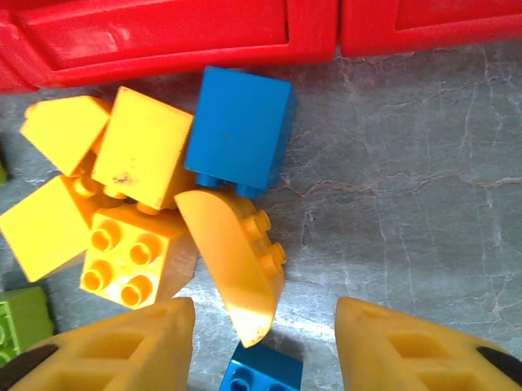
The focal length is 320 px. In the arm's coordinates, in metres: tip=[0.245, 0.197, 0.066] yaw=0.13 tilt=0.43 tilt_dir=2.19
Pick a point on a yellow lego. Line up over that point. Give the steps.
Yellow lego: pixel (227, 228)
Where the gripper would land: (280, 281)
Gap right in the image ≈ -0.019 m
Gap up in the image ≈ 0.021 m
Image right, in the arm's axes = (cos(yaw), sin(yaw)) = (cos(0.13), sin(0.13)) = (0.992, 0.130)
Image up, in the arm's axes = (-sin(yaw), cos(yaw)) = (-0.130, 0.992)
Move = gap right × image right + gap up × image up = -0.019 × (0.992, 0.130) + 0.021 × (-0.130, 0.992) = (-0.022, 0.018) m
New position = tip + move = (0.245, 0.197) + (-0.022, 0.018) = (0.223, 0.215) m
Length of the move = √((-0.022)² + 0.018²) = 0.028 m
Lined up to begin with (within 0.02 m)? 0.028 ≥ 0.02, so no
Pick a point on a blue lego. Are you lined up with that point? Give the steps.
Blue lego: pixel (245, 112)
Where the gripper would land: (280, 281)
Gap right in the image ≈ -0.012 m
Gap up in the image ≈ 0.062 m
Image right, in the arm's axes = (cos(yaw), sin(yaw)) = (cos(0.13), sin(0.13)) = (0.992, 0.130)
Image up, in the arm's axes = (-sin(yaw), cos(yaw)) = (-0.130, 0.992)
Move = gap right × image right + gap up × image up = -0.012 × (0.992, 0.130) + 0.062 × (-0.130, 0.992) = (-0.020, 0.060) m
New position = tip + move = (0.245, 0.197) + (-0.020, 0.060) = (0.225, 0.257) m
Length of the move = √((-0.020)² + 0.060²) = 0.063 m
Lined up (within 0.02 m)? 0.063 ≥ 0.02, so no
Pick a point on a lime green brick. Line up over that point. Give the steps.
Lime green brick: pixel (26, 325)
Where the gripper would land: (280, 281)
Gap right in the image ≈ -0.126 m
Gap up in the image ≈ -0.034 m
Image right, in the arm's axes = (cos(yaw), sin(yaw)) = (cos(0.13), sin(0.13)) = (0.992, 0.130)
Image up, in the arm's axes = (-sin(yaw), cos(yaw)) = (-0.130, 0.992)
Move = gap right × image right + gap up × image up = -0.126 × (0.992, 0.130) + (-0.034) × (-0.130, 0.992) = (-0.121, -0.050) m
New position = tip + move = (0.245, 0.197) + (-0.121, -0.050) = (0.124, 0.147) m
Length of the move = √((-0.121)² + (-0.050)²) = 0.131 m
Lined up to begin with (within 0.02 m)? 0.131 ≥ 0.02, so no
